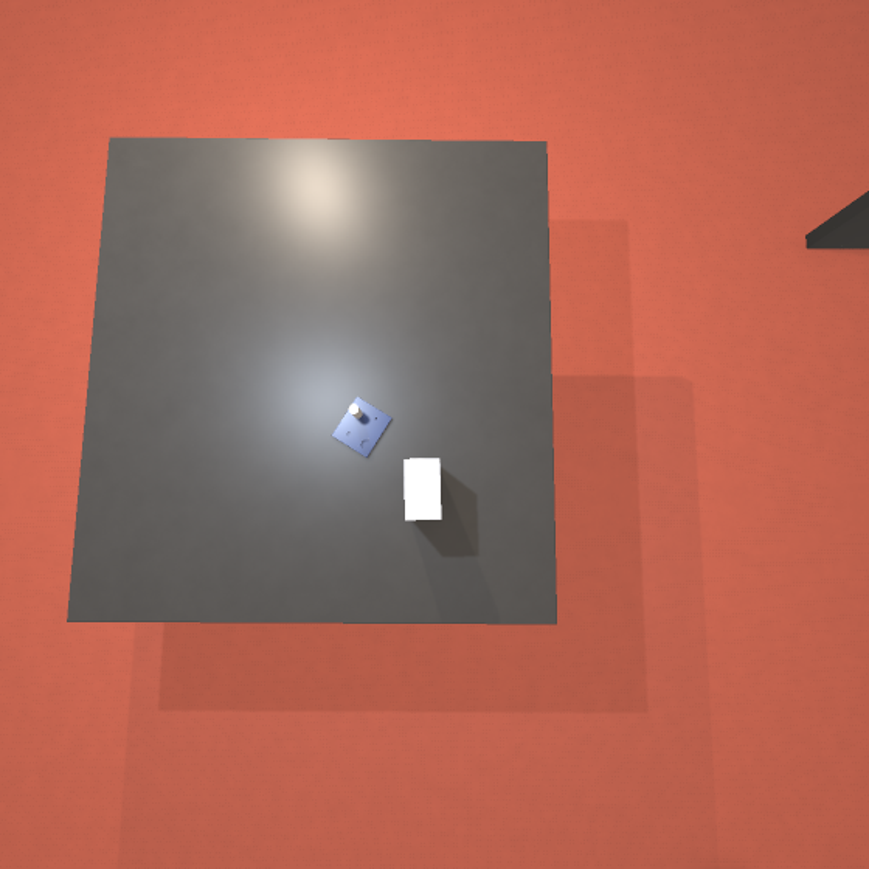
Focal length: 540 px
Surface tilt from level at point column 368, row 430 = 0°
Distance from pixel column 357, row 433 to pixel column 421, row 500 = 26.4 centimetres
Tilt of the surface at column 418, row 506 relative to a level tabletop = 0°
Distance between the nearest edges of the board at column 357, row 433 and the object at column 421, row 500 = 8.4 centimetres
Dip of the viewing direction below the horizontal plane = 83°
